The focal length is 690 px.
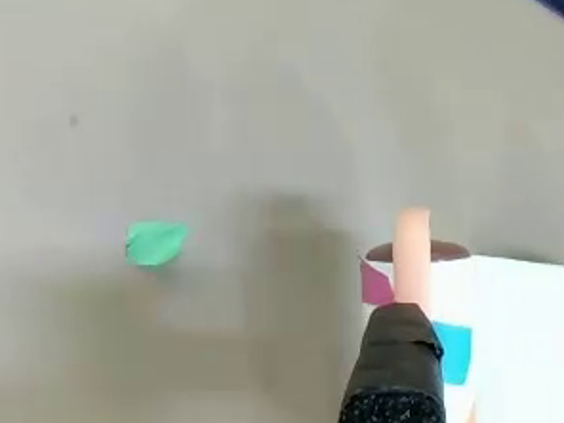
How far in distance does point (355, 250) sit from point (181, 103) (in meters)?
0.104

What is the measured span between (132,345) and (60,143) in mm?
81

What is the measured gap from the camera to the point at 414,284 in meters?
0.202

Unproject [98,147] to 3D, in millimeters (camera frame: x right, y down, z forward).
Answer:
(-69, -25, 254)

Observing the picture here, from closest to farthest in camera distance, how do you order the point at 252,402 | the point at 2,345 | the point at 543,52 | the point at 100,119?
the point at 2,345 < the point at 100,119 < the point at 252,402 < the point at 543,52

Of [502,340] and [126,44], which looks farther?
[502,340]

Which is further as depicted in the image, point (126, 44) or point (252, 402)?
point (252, 402)

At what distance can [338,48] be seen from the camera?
0.312m

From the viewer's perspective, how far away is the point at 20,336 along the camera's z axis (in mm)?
235

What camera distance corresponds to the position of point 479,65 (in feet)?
1.184

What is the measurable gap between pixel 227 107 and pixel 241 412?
126 mm

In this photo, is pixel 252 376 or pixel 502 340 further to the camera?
pixel 502 340

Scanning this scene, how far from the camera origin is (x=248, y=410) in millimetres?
282

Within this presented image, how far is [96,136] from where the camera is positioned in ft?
0.833

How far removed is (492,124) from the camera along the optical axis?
36.5 centimetres

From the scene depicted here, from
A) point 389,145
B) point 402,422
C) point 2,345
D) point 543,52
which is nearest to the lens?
point 402,422

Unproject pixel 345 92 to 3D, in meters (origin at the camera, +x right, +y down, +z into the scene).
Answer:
(0.029, -0.055, 0.314)

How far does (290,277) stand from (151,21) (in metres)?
0.121

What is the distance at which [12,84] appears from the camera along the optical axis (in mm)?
238

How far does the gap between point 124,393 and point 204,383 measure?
1.35 inches

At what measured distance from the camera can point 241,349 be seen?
282 mm

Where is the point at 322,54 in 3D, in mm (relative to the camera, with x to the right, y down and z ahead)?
(18, -71, 308)

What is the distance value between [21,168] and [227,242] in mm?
88
